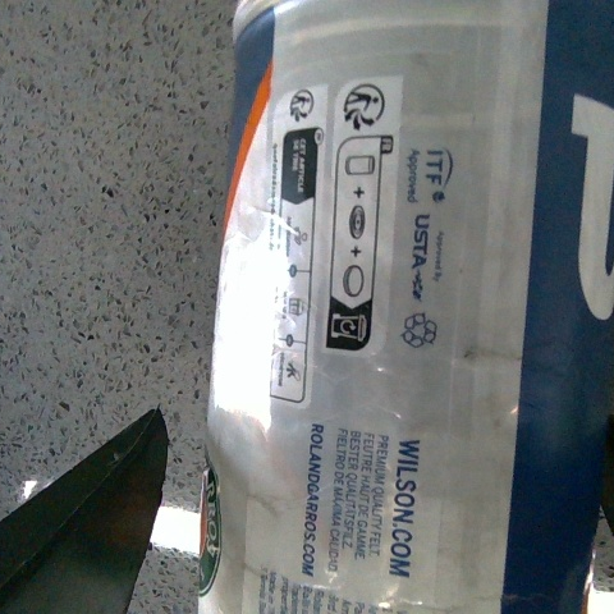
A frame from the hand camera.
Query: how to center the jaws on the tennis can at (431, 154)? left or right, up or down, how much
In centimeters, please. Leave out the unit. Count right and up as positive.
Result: [0.6, 5.4]
